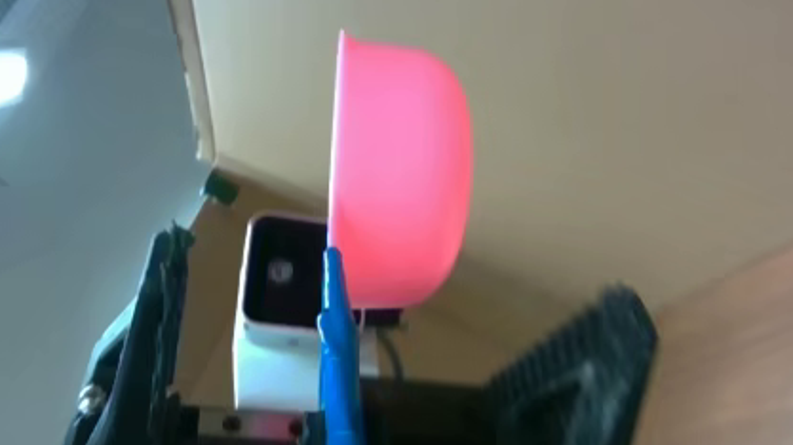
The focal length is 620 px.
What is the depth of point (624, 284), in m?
0.894
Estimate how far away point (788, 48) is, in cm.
47.8
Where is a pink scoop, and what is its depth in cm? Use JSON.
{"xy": [404, 147], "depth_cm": 12.9}
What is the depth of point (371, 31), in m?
0.667
